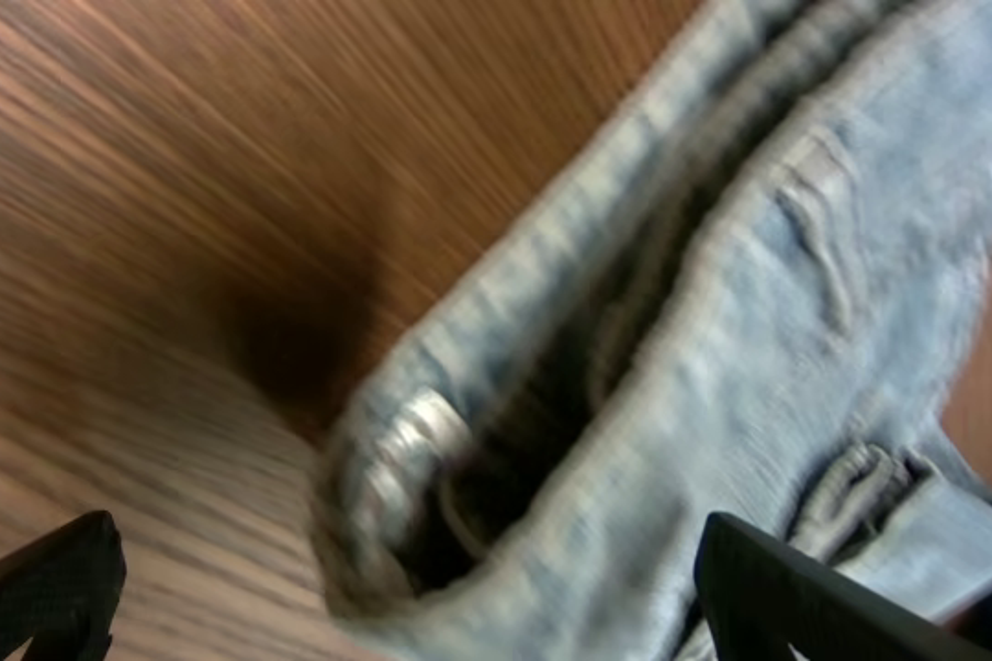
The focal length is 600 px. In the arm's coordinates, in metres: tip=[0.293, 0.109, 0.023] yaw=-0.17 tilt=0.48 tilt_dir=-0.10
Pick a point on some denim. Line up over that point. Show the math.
Denim: at (620, 357)
Going straight down, the gripper lands at: (323, 418)
Error right in the image ~ 0.086 m
Error up in the image ~ -0.004 m
Image right, in the arm's axes = (cos(yaw), sin(yaw)) = (cos(-0.17), sin(-0.17)) = (0.986, -0.169)
Image up, in the arm's axes = (-sin(yaw), cos(yaw)) = (0.169, 0.986)
Move = error right * image right + error up * image up = 0.086 * (0.986, -0.169) + (-0.004) * (0.169, 0.986) = (0.084, -0.018) m
Target = tip + move = (0.293, 0.109) + (0.084, -0.018) = (0.377, 0.091) m
Length of the move = sqrt(0.084**2 + (-0.018)**2) = 0.086 m
Already lined up (within 0.02 m)? 0.086 >= 0.02, so no
